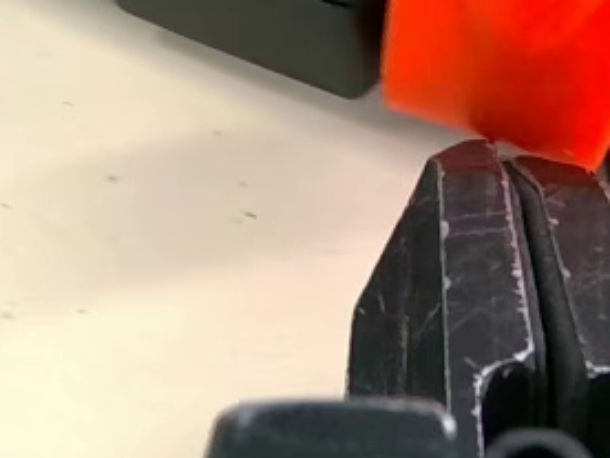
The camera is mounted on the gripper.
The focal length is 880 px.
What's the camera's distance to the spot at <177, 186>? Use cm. Depth: 13.4 cm.
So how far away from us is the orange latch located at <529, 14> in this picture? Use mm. About 79 mm from the camera.
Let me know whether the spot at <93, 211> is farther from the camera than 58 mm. yes
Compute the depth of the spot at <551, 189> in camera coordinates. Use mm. Around 83 mm.
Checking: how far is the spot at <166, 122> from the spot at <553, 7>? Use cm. It comes to 7.5 cm.
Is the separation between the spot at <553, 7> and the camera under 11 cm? yes
